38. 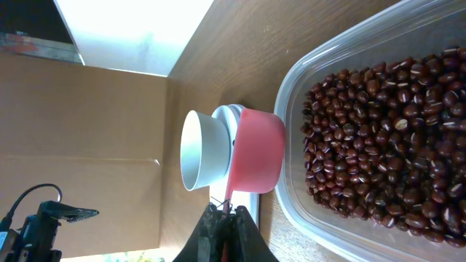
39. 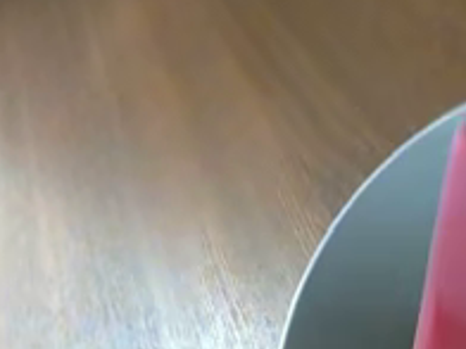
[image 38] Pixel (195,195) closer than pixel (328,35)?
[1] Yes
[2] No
2
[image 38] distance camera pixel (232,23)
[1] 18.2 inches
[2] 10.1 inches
1
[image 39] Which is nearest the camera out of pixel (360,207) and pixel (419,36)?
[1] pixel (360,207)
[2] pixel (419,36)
1
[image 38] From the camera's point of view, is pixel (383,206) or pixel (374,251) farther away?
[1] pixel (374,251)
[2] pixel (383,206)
2
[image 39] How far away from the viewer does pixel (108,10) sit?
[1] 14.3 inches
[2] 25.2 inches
2
